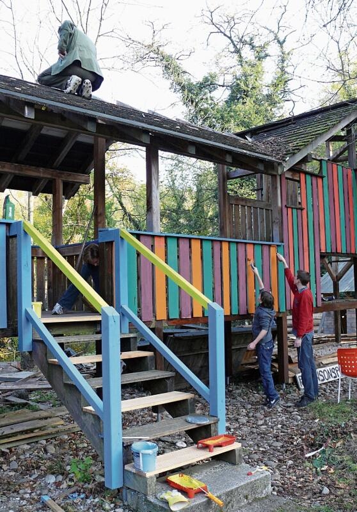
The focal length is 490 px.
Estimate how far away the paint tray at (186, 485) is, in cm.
415.6
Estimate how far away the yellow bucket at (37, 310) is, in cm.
559.8
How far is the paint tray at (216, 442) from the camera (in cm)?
479.1
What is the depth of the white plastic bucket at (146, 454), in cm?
417.6
